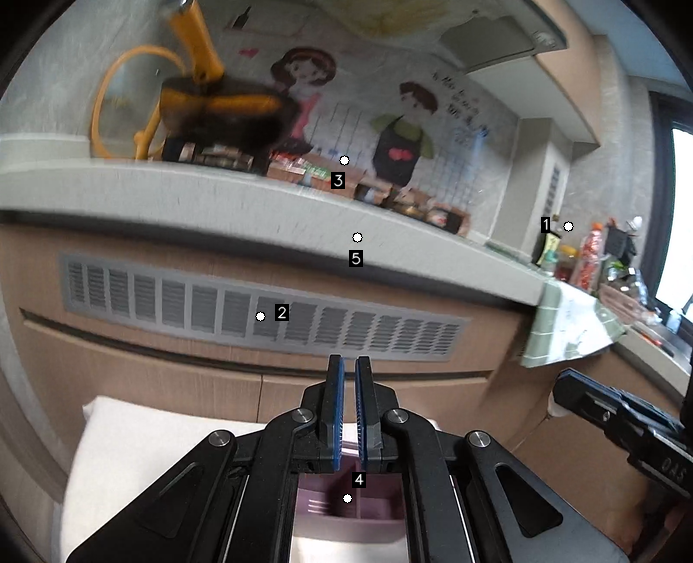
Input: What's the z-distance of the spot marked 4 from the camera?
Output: roughly 21.9 centimetres
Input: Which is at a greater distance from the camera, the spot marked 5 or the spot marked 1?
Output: the spot marked 1
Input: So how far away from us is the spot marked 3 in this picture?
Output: roughly 77.4 centimetres
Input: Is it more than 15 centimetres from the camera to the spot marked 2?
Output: yes
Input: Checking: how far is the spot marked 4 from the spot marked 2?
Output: roughly 22.5 centimetres
